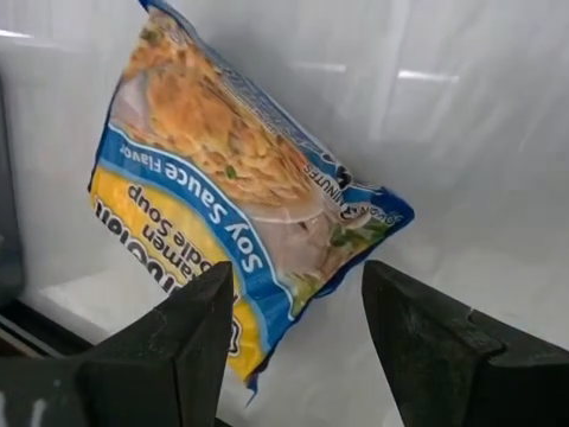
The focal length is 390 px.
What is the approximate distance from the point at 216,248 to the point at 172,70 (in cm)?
6.8

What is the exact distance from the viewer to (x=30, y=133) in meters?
0.226

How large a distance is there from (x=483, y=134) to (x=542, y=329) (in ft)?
0.227

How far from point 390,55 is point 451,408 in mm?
111

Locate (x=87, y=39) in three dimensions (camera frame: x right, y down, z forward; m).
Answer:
(-0.101, -0.089, 0.191)

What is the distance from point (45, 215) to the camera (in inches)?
9.36

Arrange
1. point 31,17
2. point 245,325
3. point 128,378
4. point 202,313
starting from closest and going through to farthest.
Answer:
1. point 128,378
2. point 202,313
3. point 245,325
4. point 31,17

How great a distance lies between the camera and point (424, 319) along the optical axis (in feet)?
0.246

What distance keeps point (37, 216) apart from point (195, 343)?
0.229m

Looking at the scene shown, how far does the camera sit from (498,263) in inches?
5.30

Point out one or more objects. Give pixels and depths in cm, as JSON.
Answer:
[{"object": "blue-and-yellow Maruchan noodle packet", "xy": [237, 178], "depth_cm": 13.5}]

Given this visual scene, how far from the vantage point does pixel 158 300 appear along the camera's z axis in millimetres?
210

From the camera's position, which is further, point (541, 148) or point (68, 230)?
point (68, 230)

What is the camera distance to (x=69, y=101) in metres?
0.206

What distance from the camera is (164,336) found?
64mm

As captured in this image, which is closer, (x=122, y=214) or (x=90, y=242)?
(x=122, y=214)

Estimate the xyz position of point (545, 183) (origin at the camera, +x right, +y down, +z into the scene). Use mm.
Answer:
(82, -9, 124)

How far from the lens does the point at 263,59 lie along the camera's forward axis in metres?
0.153
